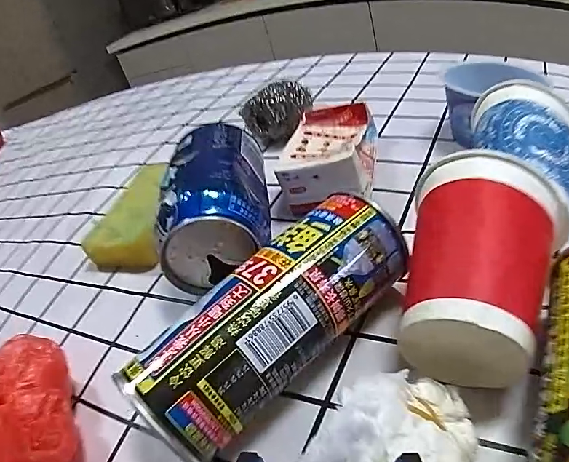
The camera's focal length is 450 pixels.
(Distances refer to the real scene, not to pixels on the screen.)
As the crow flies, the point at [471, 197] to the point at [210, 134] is 17.3 cm.
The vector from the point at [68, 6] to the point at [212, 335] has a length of 247.5 cm.
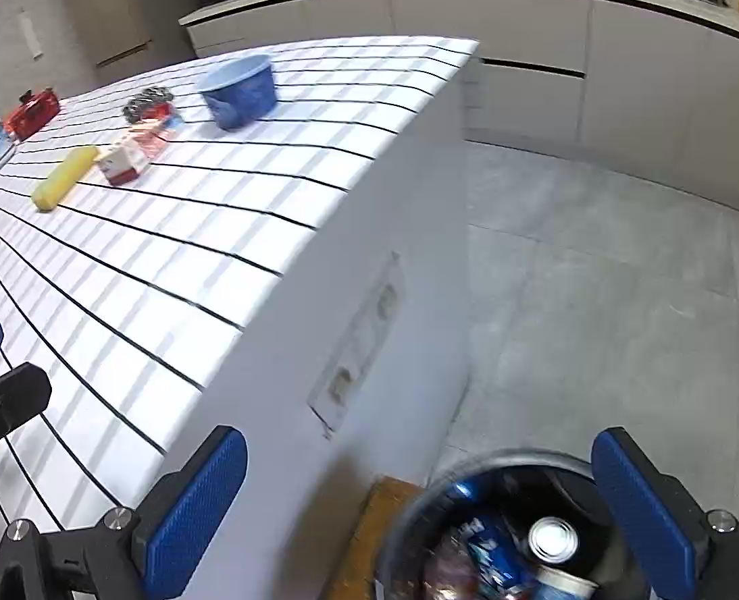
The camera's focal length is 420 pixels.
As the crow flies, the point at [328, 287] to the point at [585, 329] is 105.1 cm.
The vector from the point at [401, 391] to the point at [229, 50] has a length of 219.0 cm.
